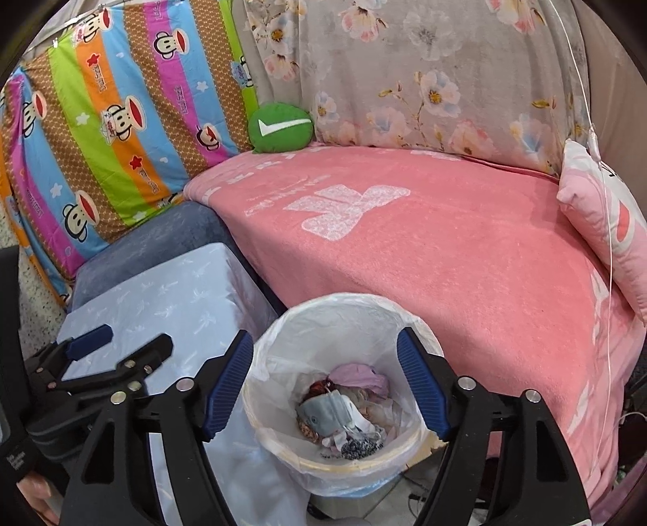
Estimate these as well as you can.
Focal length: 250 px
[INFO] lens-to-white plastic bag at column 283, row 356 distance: 14.1 in
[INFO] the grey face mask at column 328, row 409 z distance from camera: 15.0 in
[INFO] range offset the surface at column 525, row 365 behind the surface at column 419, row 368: 4.6 in
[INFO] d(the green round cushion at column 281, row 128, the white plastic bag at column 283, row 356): 46.2 in
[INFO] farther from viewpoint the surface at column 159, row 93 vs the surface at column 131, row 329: the surface at column 159, row 93
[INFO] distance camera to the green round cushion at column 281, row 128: 44.4 in
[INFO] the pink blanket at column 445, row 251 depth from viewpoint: 14.8 in
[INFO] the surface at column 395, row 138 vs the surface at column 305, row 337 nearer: the surface at column 305, row 337
